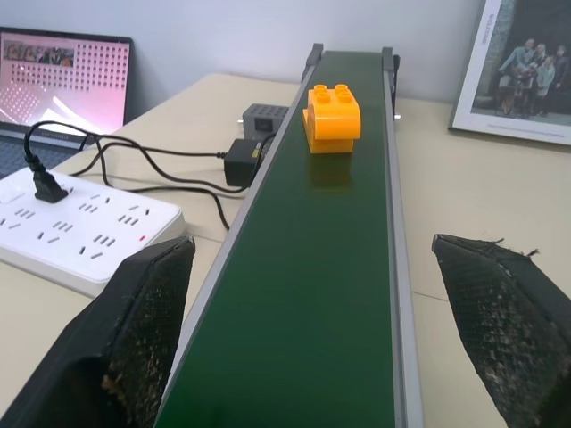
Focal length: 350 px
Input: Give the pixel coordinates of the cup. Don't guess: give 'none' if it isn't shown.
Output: none
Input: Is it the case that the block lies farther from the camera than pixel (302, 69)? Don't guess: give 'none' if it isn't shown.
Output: no
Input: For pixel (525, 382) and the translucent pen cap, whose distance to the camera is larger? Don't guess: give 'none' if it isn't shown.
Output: none
